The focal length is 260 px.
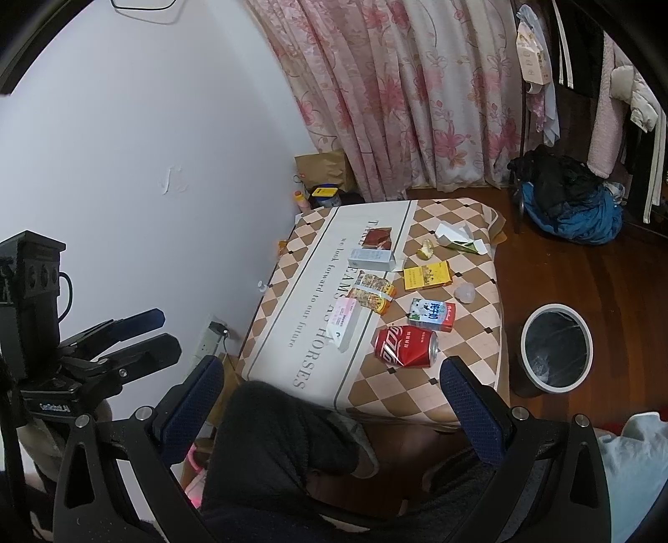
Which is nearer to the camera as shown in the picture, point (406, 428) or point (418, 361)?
point (418, 361)

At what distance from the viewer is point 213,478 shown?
313mm

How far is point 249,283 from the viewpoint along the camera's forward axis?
112.3cm

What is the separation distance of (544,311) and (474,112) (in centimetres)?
92.9

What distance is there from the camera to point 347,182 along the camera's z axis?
1357 mm

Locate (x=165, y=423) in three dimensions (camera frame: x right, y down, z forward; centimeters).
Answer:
(-5.5, 4.7, 6.3)

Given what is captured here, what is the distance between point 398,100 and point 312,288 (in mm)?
909

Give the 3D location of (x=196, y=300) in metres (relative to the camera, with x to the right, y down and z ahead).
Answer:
(-0.497, 0.062, 0.860)

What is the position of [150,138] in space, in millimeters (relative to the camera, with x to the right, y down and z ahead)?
(-600, -483, 596)

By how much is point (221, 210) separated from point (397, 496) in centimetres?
123.0

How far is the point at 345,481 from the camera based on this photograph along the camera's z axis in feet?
2.253

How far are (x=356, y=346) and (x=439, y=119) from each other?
1.076 metres

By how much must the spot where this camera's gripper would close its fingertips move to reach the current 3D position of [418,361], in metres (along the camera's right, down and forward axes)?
(0.144, 0.094, 0.270)

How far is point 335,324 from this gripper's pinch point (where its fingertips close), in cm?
38.8

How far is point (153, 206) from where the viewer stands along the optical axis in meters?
0.662

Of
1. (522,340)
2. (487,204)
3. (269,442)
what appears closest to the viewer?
(269,442)

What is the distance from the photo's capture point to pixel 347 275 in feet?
2.033

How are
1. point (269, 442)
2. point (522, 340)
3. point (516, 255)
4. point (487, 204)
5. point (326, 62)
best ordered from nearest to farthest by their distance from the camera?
point (269, 442) → point (522, 340) → point (326, 62) → point (516, 255) → point (487, 204)

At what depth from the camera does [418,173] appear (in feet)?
4.277

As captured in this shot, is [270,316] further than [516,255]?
No

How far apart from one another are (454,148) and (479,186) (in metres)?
0.306

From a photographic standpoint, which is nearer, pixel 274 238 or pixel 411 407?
pixel 411 407

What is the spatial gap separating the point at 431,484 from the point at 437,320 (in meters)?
0.503

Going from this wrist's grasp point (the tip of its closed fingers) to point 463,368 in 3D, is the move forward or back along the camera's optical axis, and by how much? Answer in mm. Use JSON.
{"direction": "back", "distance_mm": 36}

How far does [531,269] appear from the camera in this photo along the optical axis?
86.0 cm

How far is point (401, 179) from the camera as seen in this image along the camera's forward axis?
1247 mm

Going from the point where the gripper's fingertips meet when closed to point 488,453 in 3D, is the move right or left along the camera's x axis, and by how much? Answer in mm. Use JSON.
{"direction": "right", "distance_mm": 52}
